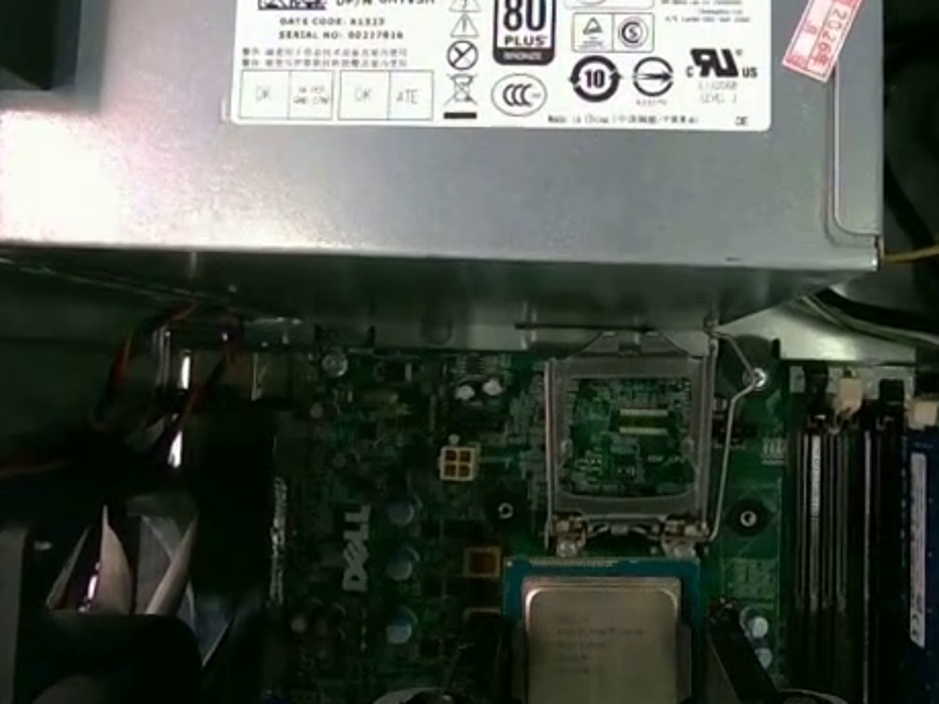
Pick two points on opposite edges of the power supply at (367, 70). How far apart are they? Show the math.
Actual span ~ 11.6 cm
Edge pixels: (78, 70), (880, 70)
Span in the image = 880 - 78 = 802 px
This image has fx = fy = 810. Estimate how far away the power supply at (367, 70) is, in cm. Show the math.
Depth = focal length * actual span / span in the image = 810 * 11.6 / 802 = 11.7 cm
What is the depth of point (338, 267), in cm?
13.0
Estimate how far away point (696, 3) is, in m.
0.12
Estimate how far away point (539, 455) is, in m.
0.25
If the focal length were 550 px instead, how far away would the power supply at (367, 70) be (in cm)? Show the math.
Depth = focal length * actual span / span in the image = 550 * 11.6 / 802 = 8.0 cm
